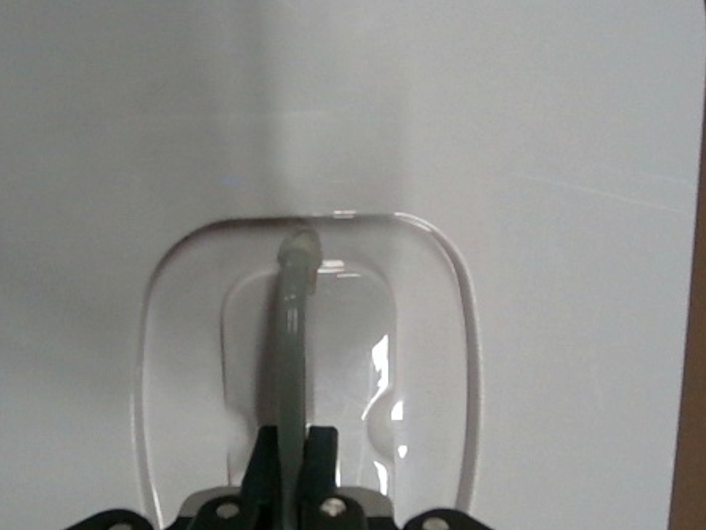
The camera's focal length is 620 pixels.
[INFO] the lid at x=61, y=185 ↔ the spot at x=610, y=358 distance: 0.213 m
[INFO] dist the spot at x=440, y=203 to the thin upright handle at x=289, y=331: 0.074 m
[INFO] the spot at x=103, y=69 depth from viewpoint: 0.195 m
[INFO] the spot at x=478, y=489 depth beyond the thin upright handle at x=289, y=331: 0.055 m
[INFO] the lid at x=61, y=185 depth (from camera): 0.203 m
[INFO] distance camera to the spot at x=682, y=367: 0.257 m
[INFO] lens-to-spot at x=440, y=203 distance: 0.222 m
